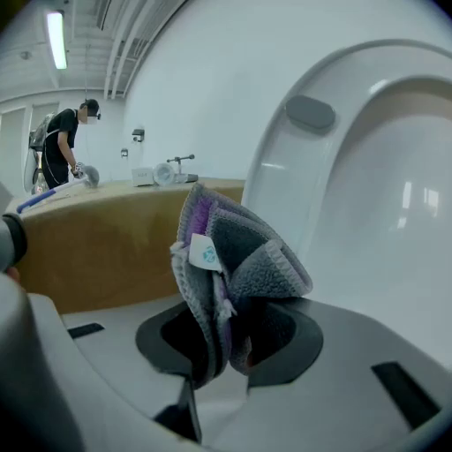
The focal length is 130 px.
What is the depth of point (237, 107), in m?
0.34
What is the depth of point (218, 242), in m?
0.09
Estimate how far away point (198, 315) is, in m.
0.07
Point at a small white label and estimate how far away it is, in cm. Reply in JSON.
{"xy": [202, 256], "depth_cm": 7.9}
